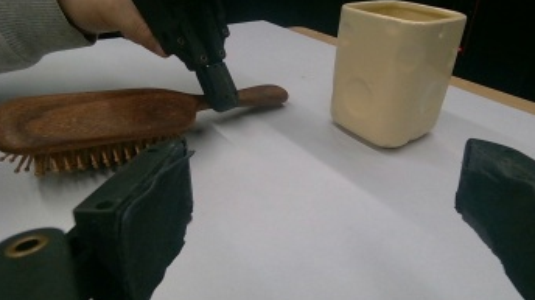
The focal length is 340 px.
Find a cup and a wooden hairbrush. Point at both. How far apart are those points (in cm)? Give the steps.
Cup: at (398, 36), depth ≈ 24.1 cm
Wooden hairbrush: at (81, 129), depth ≈ 22.8 cm
Difference across the image ≈ 22.9 cm
Depth difference = 24.1 − 22.8 = 1.3 cm
Distance = √(difference across the image² + depth difference²) = √(22.9² + 1.3²) = 22.9 cm
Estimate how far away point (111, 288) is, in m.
0.066
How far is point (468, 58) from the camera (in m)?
1.825
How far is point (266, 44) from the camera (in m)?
0.561
